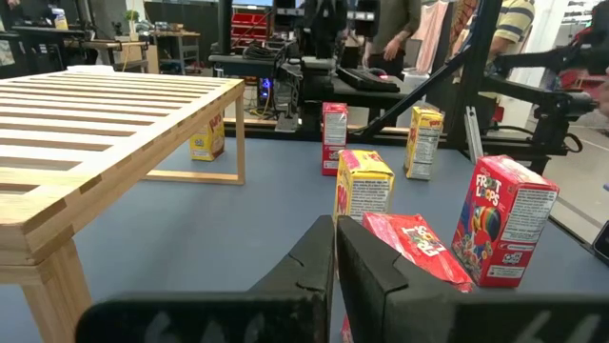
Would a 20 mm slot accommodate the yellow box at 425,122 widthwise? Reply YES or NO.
NO
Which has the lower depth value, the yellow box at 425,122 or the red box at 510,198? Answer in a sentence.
The red box is in front.
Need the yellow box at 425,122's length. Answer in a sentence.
It's about 126 mm long.
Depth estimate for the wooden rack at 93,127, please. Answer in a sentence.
I'd say 207 mm.
